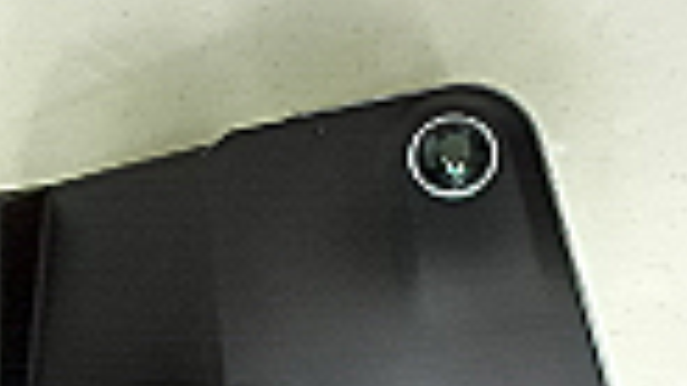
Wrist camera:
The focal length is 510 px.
Seen from the camera, the spot at (388, 25) lies at a depth of 64.2 centimetres.
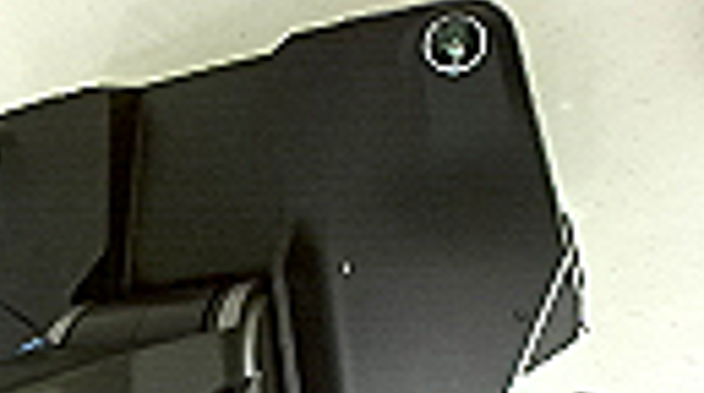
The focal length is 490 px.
Seen from the camera, the spot at (613, 40) lies at a depth of 66.6 centimetres.
